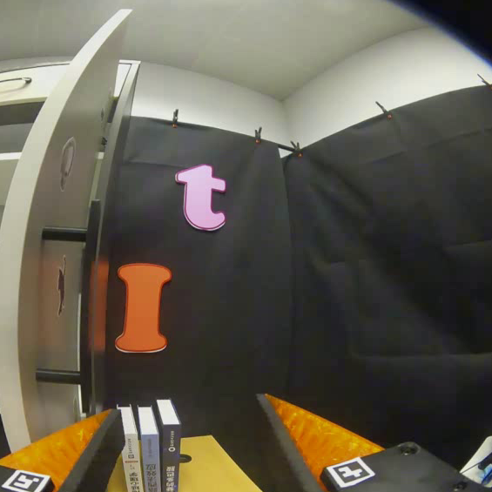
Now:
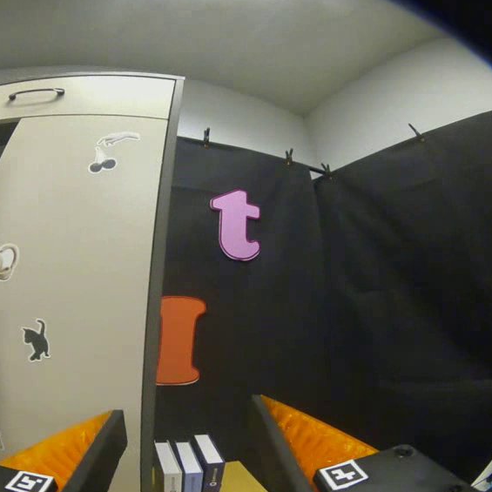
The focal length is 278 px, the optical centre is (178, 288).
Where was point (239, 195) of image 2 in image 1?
[204, 169]
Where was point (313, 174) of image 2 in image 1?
[283, 151]
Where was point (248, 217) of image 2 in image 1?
[213, 189]
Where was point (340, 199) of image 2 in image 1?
[308, 174]
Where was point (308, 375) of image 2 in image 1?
[278, 348]
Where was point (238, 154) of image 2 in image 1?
[206, 132]
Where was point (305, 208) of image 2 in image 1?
[272, 182]
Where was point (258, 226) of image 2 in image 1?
[223, 199]
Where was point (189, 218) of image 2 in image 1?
[154, 190]
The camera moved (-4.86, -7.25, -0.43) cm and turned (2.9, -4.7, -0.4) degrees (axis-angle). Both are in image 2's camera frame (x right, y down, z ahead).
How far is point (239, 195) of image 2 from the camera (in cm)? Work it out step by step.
Same point in image 1: (204, 169)
Lens distortion: too large to triangulate
Depth ≈ 102.9 cm
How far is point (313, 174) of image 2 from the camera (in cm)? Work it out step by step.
Same point in image 1: (283, 151)
Lens distortion: too large to triangulate
Depth ≈ 116.6 cm
